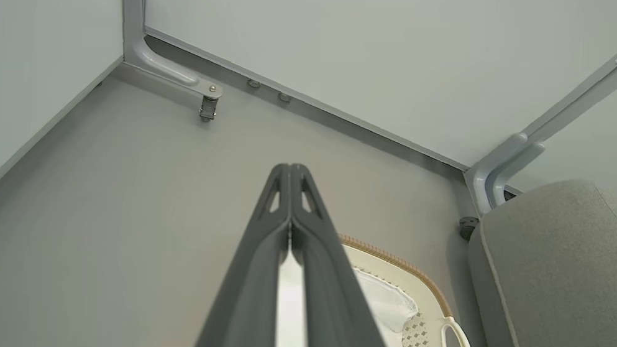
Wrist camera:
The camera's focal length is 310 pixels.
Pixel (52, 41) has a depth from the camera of 36 centimetres.
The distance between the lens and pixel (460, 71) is 68 centimetres.
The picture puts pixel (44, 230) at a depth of 41 centimetres.
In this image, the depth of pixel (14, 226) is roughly 40 centimetres.
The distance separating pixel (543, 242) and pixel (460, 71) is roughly 37 centimetres.
